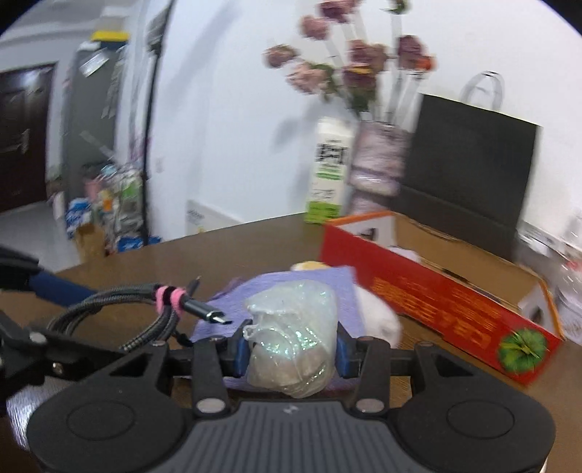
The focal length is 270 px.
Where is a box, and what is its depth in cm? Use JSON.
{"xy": [486, 304], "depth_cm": 22.2}
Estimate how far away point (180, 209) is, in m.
1.291
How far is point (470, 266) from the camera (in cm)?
41.1
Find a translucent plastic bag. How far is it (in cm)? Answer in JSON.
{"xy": [291, 336], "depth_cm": 10.9}
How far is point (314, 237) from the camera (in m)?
0.505
